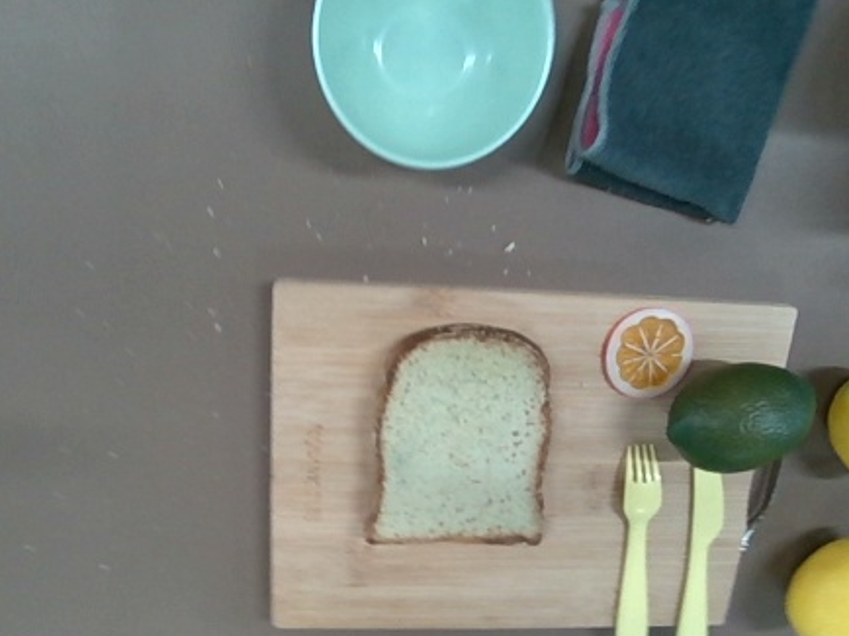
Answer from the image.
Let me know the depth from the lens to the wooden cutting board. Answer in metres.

0.456 m

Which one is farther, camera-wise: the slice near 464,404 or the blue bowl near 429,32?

The slice

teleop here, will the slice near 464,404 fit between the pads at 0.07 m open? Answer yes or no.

No

